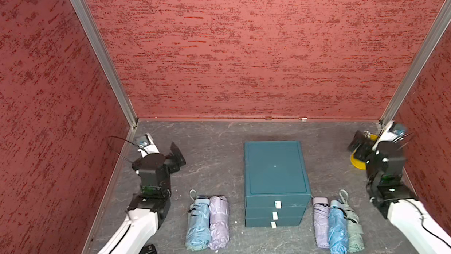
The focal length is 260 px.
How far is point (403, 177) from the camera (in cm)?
108.6
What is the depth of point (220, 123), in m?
1.230
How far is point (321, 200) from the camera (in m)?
0.954
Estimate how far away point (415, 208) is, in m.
0.557
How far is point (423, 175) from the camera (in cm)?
101.2
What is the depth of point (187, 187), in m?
1.015
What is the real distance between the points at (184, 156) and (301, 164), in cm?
51.6
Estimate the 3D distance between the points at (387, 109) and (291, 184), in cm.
74.0
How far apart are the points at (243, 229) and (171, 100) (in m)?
0.654
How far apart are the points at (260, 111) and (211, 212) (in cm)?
55.4
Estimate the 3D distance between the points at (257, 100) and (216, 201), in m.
0.505
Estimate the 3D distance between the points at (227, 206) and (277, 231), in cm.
19.2
